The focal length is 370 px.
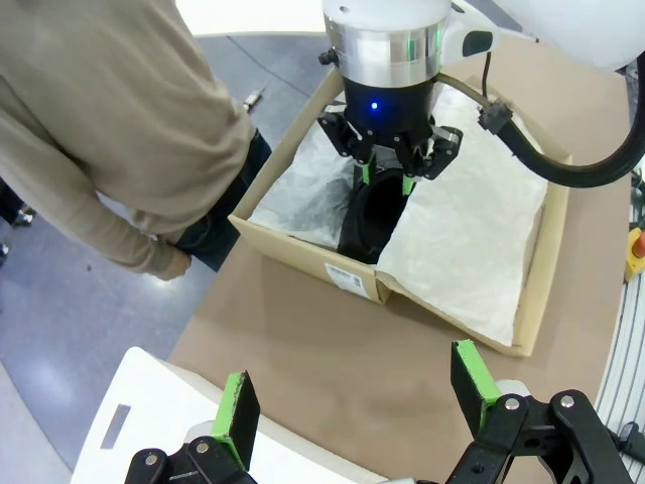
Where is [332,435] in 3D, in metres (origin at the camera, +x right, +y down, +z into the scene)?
(0.012, 0.245, 0.438)

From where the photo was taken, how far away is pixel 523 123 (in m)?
0.49

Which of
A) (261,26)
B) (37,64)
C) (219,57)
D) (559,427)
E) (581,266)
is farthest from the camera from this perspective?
(219,57)

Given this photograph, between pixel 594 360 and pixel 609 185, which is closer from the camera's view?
pixel 594 360

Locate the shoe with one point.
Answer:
[371, 216]

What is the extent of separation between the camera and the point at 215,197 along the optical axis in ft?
2.36

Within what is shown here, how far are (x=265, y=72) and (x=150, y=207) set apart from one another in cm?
192.1

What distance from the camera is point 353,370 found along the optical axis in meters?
0.47

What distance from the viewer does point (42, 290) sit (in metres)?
2.00

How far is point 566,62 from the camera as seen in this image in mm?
615

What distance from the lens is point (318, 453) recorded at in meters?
0.38

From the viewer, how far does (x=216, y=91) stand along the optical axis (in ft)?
2.08

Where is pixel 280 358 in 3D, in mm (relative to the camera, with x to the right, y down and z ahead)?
(-59, 156, 499)

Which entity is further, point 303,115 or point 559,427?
point 303,115

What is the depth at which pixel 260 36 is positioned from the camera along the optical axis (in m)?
2.43

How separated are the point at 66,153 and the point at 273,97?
1793 mm

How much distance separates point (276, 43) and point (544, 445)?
2.75m

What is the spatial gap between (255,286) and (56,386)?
2019 mm
